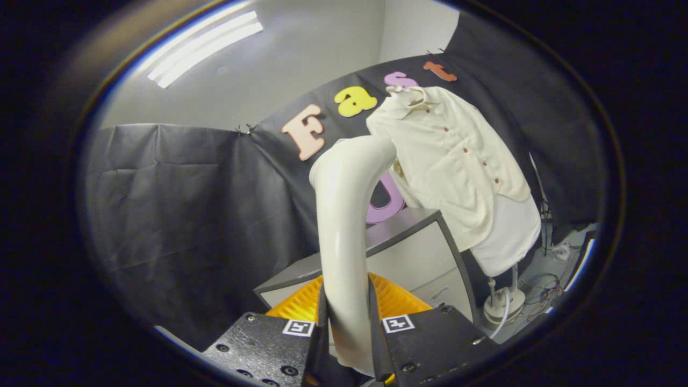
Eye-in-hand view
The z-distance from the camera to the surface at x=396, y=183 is 21.3 inches.
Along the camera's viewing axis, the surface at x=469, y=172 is 16.8 inches out.
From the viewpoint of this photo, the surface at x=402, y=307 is 3.2 inches away.
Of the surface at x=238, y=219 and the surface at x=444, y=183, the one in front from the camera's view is the surface at x=444, y=183.
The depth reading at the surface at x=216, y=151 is 26.2 inches.
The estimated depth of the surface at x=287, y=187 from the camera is 33.5 inches.
